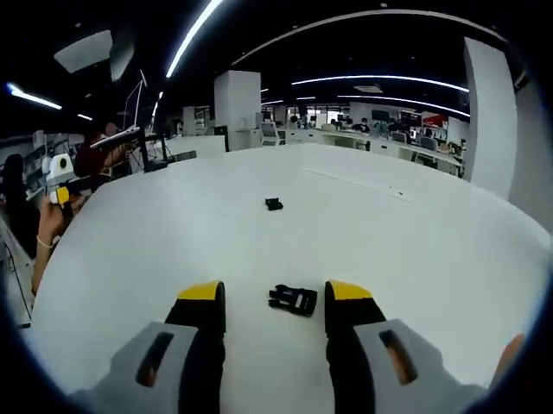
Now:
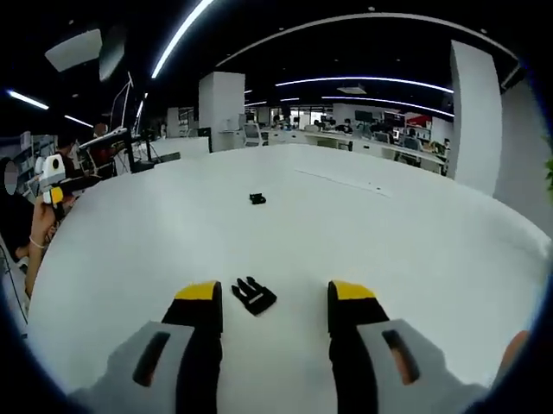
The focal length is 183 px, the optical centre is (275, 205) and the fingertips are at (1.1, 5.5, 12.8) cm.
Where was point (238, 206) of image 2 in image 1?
[251, 210]
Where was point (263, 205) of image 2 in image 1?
[279, 210]
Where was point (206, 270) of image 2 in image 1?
[214, 270]
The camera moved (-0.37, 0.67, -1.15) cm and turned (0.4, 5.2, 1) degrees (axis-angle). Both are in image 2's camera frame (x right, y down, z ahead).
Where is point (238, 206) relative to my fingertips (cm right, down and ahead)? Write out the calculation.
Match in image 1: (251, 210)
Lens distortion: small
Without the rotation = (251, 210) rotated by (-0.4, -5.2, -1) degrees = (234, 212)
Parallax in y = 212 - 206 = 6 px, too small to triangulate
Depth ≈ 26.0 cm
Right of the camera = (x - centre x) * depth / focal length = (238 - 275) * 26.0 / 183 = -5.3 cm
Down from the camera = (y - centre y) * depth / focal length = (206 - 205) * 26.0 / 183 = 0.1 cm
From the fingertips = (right, down, depth) - fingertips = (-5.3, 0.1, 26.0) - (1.1, 5.5, 12.8) = (-6.4, -5.4, 13.2) cm
Would closing now pinch that exact spot? no
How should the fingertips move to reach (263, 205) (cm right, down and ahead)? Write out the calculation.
Match in image 1: (279, 210)
Lens distortion: small
Without the rotation = (279, 210) rotated by (-0.4, -5.2, -1) degrees = (262, 211)
Parallax in y = 211 - 205 = 6 px, too small to triangulate
Depth ≈ 26.2 cm
Right of the camera = (x - centre x) * depth / focal length = (263 - 275) * 26.2 / 183 = -1.7 cm
Down from the camera = (y - centre y) * depth / focal length = (205 - 205) * 26.2 / 183 = 0.0 cm
From the fingertips = (right, down, depth) - fingertips = (-1.7, 0.0, 26.2) - (1.1, 5.5, 12.8) = (-2.8, -5.5, 13.4) cm
Would closing now pinch that exact spot? no
